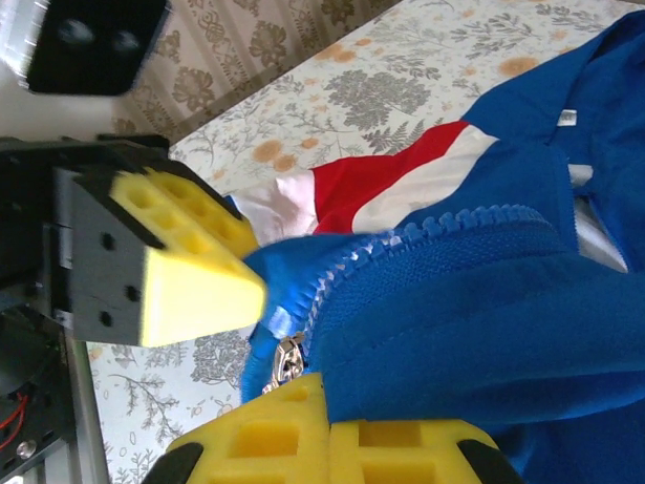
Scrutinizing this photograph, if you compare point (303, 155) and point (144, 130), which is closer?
point (303, 155)

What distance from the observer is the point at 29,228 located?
132mm

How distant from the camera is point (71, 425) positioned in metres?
0.35

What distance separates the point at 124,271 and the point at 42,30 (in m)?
0.07

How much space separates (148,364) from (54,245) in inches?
10.22

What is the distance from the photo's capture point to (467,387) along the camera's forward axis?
0.07m

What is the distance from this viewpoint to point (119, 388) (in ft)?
1.18

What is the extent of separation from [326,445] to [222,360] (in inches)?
11.84

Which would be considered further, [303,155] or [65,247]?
[303,155]

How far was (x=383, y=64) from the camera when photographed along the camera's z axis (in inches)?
21.49

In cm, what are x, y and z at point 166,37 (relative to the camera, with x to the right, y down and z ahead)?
(-22.4, -29.3, 58.0)

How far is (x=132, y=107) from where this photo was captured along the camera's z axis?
60.9 centimetres

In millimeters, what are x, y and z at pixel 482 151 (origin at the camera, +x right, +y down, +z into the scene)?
(138, -78, 350)

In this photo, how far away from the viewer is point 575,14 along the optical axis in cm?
48.1

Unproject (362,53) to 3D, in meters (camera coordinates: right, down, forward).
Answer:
(0.057, -0.270, 0.580)

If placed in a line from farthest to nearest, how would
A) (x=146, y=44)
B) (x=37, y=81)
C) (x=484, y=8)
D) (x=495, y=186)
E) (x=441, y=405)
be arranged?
1. (x=484, y=8)
2. (x=495, y=186)
3. (x=146, y=44)
4. (x=37, y=81)
5. (x=441, y=405)

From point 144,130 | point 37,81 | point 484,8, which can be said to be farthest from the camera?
point 144,130

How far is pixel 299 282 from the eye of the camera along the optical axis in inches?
5.03

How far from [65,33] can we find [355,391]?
4.90 inches

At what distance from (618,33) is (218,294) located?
0.45m

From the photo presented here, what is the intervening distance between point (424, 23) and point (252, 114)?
0.28m

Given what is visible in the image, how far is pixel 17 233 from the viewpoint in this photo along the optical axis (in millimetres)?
129

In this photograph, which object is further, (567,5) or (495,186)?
(567,5)
